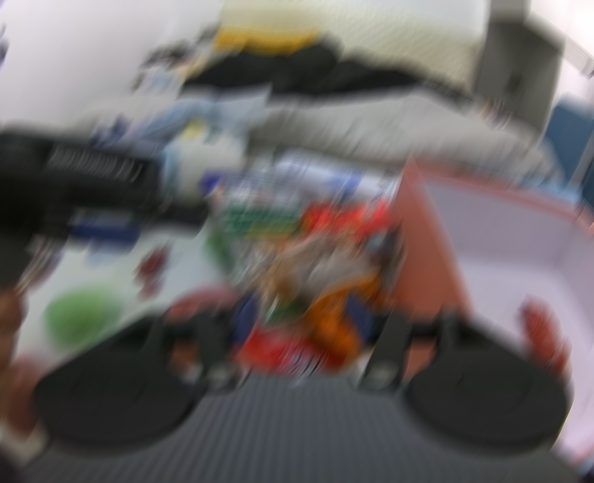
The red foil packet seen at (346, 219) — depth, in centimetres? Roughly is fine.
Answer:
30
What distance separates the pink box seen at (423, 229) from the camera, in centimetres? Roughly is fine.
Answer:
21
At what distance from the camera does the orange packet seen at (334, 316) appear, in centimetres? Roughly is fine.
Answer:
21
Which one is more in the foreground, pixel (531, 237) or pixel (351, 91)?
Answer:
pixel (531, 237)
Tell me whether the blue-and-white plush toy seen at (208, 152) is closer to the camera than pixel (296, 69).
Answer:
Yep
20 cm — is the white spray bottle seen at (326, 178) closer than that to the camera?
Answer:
Nope
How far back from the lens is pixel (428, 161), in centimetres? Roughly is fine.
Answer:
50
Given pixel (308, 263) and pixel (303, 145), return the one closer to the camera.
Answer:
pixel (308, 263)
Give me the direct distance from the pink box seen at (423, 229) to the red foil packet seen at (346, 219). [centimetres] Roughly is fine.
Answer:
10
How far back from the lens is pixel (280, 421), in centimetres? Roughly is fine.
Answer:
4
